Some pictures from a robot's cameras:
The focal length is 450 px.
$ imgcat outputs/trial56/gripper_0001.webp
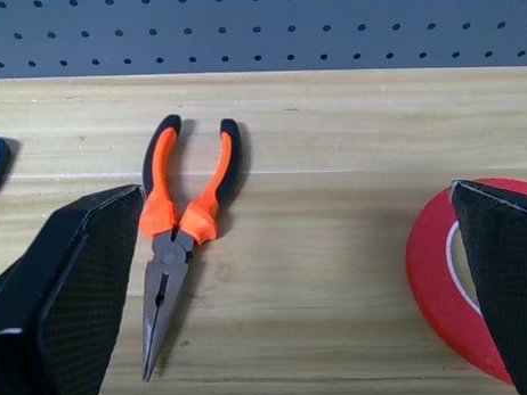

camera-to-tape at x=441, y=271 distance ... 0.224 m.
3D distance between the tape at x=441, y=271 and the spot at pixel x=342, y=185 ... 0.071 m.
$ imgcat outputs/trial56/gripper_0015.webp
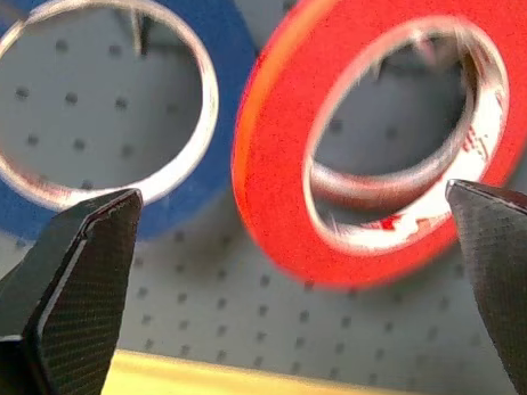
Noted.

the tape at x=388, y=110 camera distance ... 0.187 m.
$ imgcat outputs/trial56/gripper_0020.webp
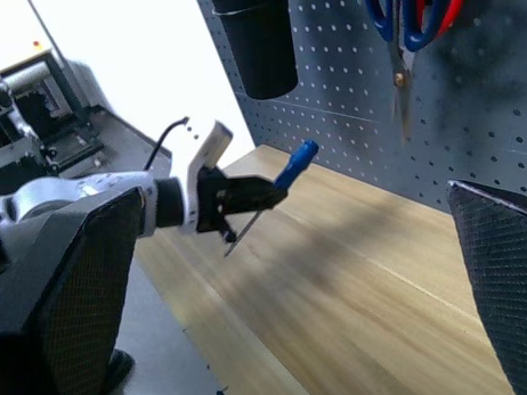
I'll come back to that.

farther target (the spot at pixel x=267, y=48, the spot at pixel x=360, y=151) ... The spot at pixel x=360, y=151.
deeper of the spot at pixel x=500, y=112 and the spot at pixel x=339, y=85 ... The spot at pixel x=339, y=85.
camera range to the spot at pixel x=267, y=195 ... 0.473 m.
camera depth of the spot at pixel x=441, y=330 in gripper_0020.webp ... 0.365 m.
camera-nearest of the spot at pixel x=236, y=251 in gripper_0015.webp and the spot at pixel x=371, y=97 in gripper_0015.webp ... The spot at pixel x=371, y=97 in gripper_0015.webp.
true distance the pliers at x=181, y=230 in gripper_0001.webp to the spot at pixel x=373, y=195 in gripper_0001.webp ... 0.109 m.
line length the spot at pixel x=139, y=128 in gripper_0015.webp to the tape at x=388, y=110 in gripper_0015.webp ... 0.110 m.
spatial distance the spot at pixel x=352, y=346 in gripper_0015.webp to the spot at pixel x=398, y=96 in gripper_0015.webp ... 0.158 m.
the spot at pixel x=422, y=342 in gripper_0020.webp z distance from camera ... 0.363 m.
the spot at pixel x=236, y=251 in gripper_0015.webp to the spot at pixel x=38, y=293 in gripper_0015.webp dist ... 0.186 m.
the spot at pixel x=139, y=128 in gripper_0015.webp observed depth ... 0.201 m.
